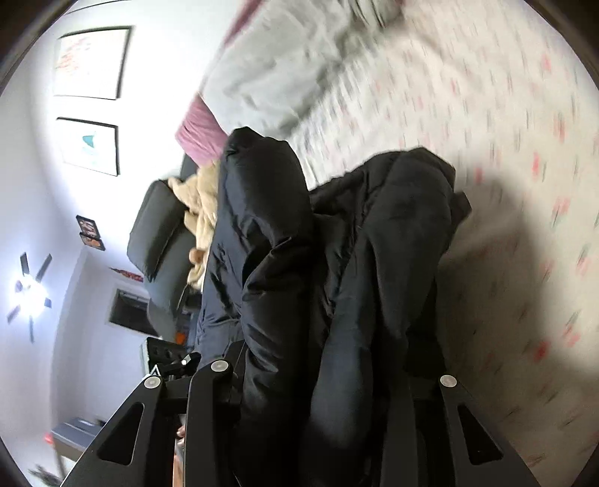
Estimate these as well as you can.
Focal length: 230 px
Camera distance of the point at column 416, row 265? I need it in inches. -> 2.9 in.
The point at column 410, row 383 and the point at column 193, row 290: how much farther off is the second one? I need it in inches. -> 54.7 in.
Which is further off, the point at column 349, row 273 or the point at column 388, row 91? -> The point at column 388, row 91.
